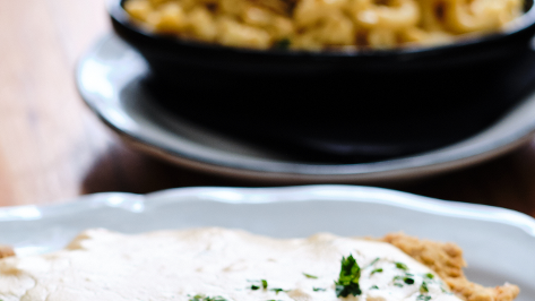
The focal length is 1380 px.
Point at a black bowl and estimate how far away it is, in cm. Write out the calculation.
Location: (322, 63)
Endpoints: (132, 46), (526, 46)
Apparent span = 526 − 132 = 394 px
True span ≈ 16.8 cm
Distance = focal length × true span ÷ apparent span = 1380 × 16.8 ÷ 394 = 58.8 cm
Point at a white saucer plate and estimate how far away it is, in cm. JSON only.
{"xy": [260, 163], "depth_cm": 56.7}
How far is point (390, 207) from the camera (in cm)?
51.2
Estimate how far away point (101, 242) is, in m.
0.484
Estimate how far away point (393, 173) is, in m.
0.554
